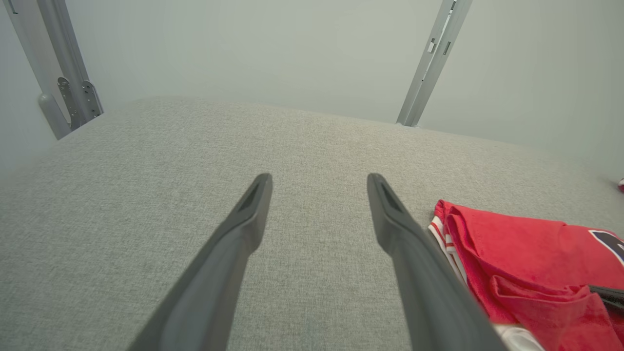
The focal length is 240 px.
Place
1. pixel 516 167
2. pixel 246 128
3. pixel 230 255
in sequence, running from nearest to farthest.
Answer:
pixel 230 255 < pixel 246 128 < pixel 516 167

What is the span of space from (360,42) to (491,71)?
1.335 feet

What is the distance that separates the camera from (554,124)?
0.781 meters

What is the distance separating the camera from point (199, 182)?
242mm

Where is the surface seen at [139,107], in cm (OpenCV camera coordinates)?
(-27.8, -9.8, 37.5)

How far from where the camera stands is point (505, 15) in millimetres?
606

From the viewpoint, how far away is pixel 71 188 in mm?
216

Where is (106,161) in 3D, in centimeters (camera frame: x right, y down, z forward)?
(-22.6, -0.6, 25.2)

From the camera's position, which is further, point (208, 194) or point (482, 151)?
point (482, 151)

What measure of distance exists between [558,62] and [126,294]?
108.0cm

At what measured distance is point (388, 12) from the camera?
1.988 ft

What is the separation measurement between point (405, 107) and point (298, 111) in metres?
0.475

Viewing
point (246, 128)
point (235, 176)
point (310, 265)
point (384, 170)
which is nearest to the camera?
point (310, 265)

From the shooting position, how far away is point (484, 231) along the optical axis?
8.12 inches

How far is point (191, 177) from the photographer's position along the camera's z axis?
0.808 ft

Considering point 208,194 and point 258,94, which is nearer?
point 208,194

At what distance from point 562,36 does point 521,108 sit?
21.8 cm

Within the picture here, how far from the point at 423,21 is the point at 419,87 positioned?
0.183 meters

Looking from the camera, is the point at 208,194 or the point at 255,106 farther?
the point at 255,106

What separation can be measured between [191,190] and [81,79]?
78.5 cm

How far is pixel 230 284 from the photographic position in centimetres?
6.5

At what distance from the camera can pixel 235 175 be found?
0.841 feet

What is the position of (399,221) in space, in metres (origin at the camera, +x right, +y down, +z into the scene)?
(0.029, 0.018, 0.078)
